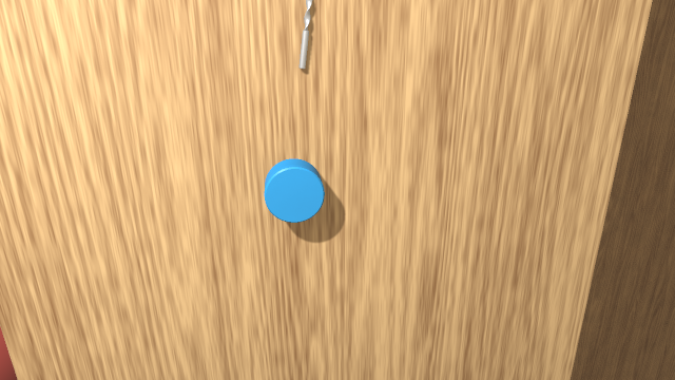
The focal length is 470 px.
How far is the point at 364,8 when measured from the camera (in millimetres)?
329

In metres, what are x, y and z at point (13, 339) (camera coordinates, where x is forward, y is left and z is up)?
(0.384, 0.263, -0.121)

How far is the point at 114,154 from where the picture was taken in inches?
13.46

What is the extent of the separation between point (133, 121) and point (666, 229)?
68.13 inches

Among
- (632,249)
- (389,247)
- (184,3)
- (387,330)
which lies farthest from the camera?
(632,249)

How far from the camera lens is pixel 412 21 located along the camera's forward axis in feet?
1.104

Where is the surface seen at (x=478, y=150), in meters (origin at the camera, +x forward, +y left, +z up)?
(0.379, -0.113, 0.032)

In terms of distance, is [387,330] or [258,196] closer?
[258,196]

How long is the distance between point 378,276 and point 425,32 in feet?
0.662

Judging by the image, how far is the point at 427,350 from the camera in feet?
1.465

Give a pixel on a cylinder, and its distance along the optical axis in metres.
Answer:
(293, 190), 0.347 metres

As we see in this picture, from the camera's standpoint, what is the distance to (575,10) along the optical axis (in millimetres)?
349

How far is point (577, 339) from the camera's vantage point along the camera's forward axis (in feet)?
1.531

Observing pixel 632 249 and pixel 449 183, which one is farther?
pixel 632 249

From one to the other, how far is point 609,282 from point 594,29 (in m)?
1.500

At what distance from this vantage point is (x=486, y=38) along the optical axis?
0.348 metres

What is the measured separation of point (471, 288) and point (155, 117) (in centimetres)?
30.1

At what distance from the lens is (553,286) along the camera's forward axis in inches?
17.28
